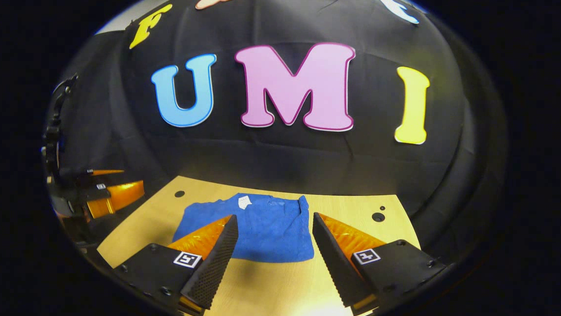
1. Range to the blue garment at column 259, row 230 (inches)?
17.5 in
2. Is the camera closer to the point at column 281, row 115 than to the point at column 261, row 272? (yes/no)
no
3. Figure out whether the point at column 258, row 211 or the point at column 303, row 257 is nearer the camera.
the point at column 303, row 257
